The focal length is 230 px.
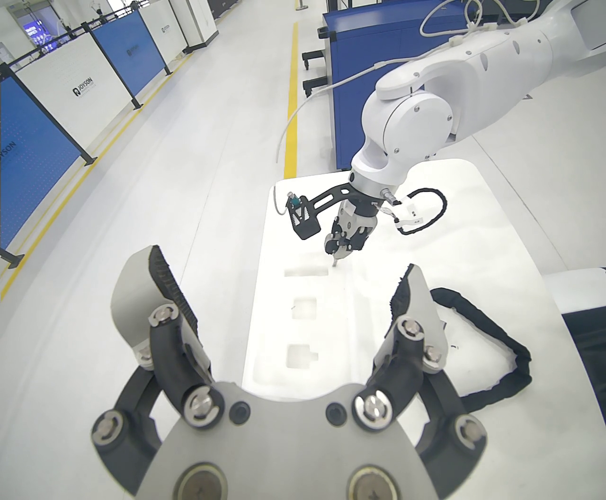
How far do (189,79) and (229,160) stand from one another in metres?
2.850

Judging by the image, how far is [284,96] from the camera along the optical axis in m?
2.440

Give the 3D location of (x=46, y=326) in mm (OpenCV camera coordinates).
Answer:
(-1593, 472, 1357)

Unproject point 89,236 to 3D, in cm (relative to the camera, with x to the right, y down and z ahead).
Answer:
(-166.2, -14.6, 179.5)

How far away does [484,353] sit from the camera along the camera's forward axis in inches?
14.42

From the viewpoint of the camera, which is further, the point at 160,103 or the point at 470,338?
the point at 160,103

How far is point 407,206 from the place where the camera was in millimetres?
305

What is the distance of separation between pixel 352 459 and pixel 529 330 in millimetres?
526

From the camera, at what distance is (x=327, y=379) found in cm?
36.8

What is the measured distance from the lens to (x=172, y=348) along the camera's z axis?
0.248 feet

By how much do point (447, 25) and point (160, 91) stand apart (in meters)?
4.252

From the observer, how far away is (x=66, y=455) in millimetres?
901

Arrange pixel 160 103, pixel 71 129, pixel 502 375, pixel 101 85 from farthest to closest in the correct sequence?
1. pixel 160 103
2. pixel 101 85
3. pixel 71 129
4. pixel 502 375

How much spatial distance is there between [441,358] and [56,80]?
12.728 ft

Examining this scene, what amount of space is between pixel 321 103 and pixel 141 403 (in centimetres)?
263.9

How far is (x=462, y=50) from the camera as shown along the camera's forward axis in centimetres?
20.8

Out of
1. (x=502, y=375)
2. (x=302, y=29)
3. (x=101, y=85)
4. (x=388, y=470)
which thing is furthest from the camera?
(x=302, y=29)

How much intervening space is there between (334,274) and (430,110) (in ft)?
1.053

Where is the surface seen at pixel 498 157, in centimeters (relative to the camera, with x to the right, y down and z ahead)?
(135.5, -62.6, 138.6)

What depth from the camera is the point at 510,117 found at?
1.567 metres

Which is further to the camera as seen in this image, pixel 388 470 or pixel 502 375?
pixel 502 375

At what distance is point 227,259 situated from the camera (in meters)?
1.353

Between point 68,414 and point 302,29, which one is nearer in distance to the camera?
point 68,414
